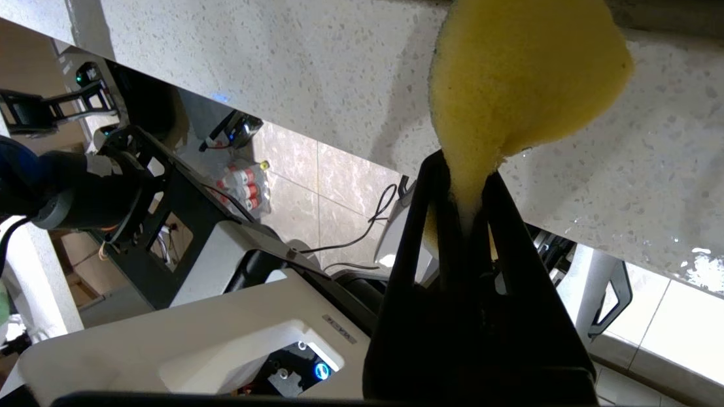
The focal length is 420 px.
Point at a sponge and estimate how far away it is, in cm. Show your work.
Position in the image: (534, 66)
Edge pixels: (448, 17), (557, 139)
Size in the image = √((557 − 448)² + (139 − 17)²) = 164 px
Physical size ≈ 4.1 cm
Distance from the camera = focal length × physical size / size in the image = 420 × 4.1 / 164 = 10.5 cm
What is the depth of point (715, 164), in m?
0.17
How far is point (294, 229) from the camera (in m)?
1.90
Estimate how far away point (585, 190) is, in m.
0.20
